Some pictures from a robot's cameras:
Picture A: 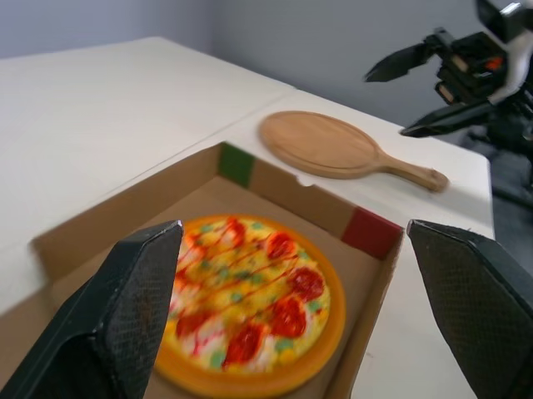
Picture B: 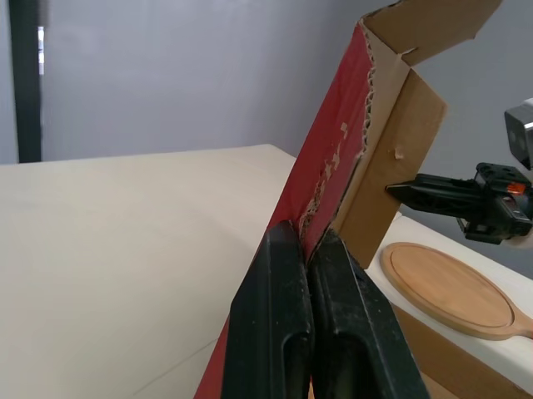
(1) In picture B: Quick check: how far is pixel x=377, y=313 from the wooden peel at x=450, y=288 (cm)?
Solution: 47.6
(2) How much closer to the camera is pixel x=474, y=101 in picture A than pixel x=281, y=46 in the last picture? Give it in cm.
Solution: 51.9
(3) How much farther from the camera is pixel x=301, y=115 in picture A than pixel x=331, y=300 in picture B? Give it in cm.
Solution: 50.2
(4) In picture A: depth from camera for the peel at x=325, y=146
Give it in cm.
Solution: 49.1
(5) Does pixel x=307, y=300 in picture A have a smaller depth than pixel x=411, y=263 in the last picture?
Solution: yep
